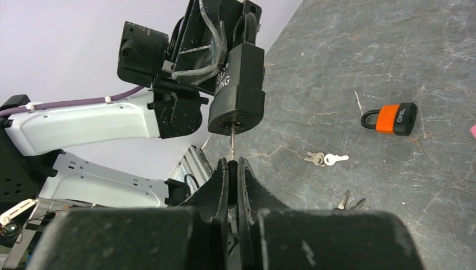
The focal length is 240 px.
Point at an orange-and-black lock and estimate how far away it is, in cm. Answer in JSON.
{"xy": [397, 115], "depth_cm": 33.7}
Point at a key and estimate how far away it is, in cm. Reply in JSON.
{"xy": [331, 158], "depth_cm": 41.2}
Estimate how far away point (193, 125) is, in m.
0.357
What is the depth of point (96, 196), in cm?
39.7
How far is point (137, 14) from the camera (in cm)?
59.8
